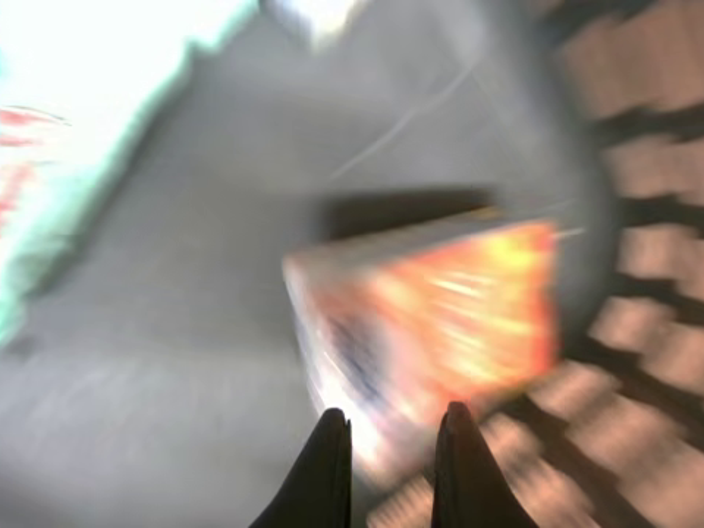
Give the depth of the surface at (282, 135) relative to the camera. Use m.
I'd say 0.139 m.
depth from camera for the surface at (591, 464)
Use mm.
I'd say 129 mm.
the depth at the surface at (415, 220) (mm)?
Maybe 152 mm.
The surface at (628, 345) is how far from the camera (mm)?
Its depth is about 145 mm.
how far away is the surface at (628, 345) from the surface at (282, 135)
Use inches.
About 4.9 in.
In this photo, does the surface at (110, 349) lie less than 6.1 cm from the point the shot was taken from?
no
